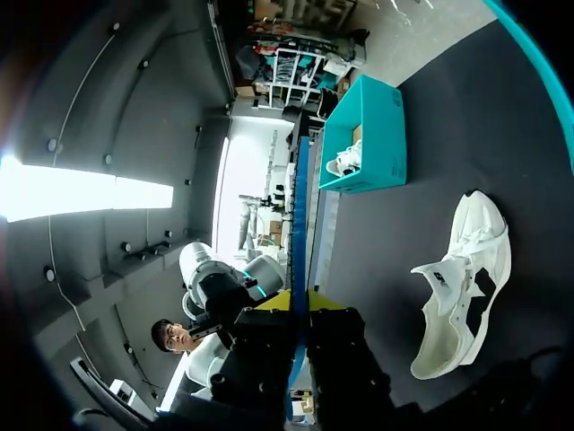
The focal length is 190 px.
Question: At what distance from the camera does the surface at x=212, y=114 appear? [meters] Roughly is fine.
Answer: Estimated at 4.25 meters.

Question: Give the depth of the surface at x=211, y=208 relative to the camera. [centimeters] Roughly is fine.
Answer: 446 centimeters from the camera.

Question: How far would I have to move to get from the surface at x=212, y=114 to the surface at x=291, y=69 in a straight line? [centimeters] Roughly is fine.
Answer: Best guess: 279 centimeters.

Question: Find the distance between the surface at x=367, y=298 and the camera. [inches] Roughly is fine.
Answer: The surface at x=367, y=298 sits about 21 inches away.

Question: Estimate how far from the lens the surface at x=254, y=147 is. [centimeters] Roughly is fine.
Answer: Estimated at 450 centimeters.

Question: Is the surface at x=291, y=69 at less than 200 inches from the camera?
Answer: Yes.

